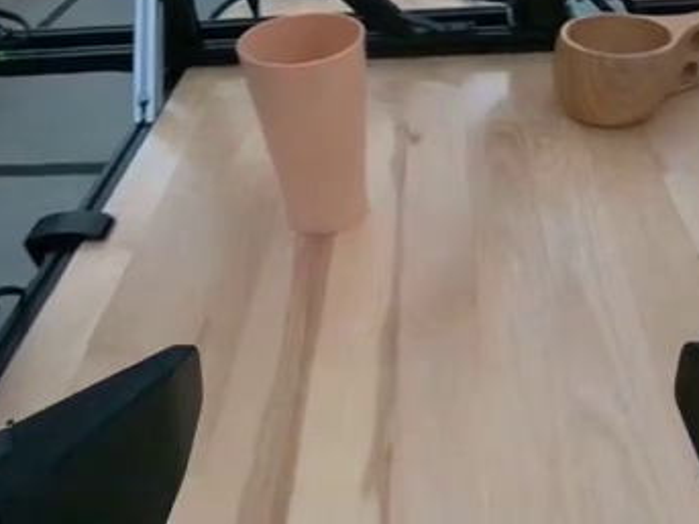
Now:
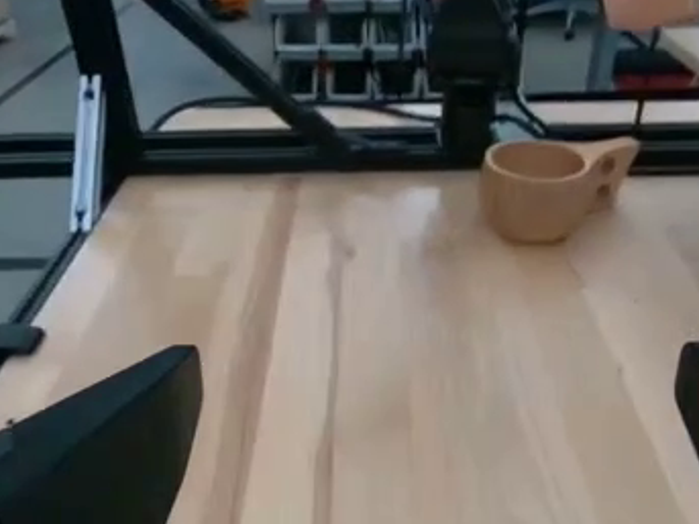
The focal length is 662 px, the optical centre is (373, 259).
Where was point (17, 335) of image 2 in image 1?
[88, 221]
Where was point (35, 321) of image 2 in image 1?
[105, 207]
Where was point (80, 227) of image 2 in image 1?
[144, 118]
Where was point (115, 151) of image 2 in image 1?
[174, 41]
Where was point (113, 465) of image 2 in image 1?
on the gripper
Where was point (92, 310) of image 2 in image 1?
[159, 198]
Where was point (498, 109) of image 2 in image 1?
out of view
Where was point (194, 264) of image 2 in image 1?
[257, 152]
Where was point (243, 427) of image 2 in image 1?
[308, 308]
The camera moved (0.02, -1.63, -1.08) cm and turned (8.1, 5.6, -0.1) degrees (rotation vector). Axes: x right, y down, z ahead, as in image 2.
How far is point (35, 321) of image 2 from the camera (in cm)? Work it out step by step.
Same point in image 1: (105, 207)
Lens distortion: small
With the camera's turn undone = (105, 207) rotated by (-8.1, -5.6, 0.1) degrees = (27, 300)
Shift in y = 300 - 321 = -21 px
Pixels from centre = 300 - 259 = 41 px
Depth = (focal length × move down - pixels from centre × move ahead) / shift = (662 × (-1.63) - 41 × (-1.08)) / (-21) = (-1079.06 - (-44.28)) / (-21) = -1034.78 / (-21) = 49.3 cm
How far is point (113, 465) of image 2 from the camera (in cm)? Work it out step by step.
Same point in image 1: it moves with the camera, so can't triangulate
Estimated depth ≈ 7.8 cm
